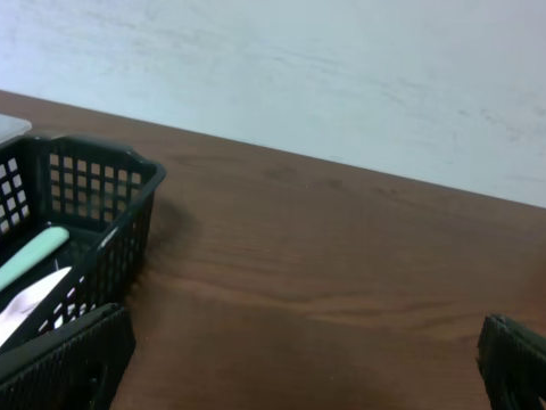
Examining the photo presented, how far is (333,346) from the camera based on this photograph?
11.91 inches

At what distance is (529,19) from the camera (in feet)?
1.601

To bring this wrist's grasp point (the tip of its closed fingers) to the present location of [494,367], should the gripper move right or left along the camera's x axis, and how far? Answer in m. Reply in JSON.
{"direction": "right", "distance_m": 0.045}

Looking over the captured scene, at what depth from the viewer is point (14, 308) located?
0.882 feet

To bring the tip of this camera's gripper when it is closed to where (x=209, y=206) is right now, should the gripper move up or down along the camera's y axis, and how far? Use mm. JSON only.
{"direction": "up", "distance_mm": 32}

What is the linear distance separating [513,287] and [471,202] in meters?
0.212

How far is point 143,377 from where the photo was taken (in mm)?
256

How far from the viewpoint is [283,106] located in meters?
0.576

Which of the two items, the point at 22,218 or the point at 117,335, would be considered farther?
the point at 22,218

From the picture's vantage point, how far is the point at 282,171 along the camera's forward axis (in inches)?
21.90

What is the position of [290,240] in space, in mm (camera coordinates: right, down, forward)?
(21, 40, 414)

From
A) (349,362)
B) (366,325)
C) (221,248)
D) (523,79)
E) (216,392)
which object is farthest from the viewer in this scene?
(523,79)

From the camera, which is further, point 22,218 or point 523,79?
point 523,79

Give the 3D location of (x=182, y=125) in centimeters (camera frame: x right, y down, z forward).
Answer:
(-14.4, -12.7, 60.7)

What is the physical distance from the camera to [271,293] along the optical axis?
34.3 centimetres

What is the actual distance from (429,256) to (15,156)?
0.430 meters

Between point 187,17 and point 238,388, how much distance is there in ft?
1.559

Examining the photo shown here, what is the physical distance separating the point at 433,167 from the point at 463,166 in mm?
51

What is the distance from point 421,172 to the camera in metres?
0.618

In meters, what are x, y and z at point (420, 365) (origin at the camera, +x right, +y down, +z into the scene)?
(0.124, 0.135, 0.301)

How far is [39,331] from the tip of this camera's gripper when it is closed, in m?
0.155

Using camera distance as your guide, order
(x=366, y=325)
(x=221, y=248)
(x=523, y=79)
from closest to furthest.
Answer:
(x=366, y=325)
(x=221, y=248)
(x=523, y=79)

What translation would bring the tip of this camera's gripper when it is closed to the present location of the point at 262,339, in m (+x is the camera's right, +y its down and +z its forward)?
(-0.016, 0.073, 0.203)

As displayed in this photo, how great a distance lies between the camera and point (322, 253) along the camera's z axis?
15.97 inches

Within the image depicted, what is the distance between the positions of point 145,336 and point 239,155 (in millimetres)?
342

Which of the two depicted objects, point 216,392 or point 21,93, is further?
point 21,93

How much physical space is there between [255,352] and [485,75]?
515mm
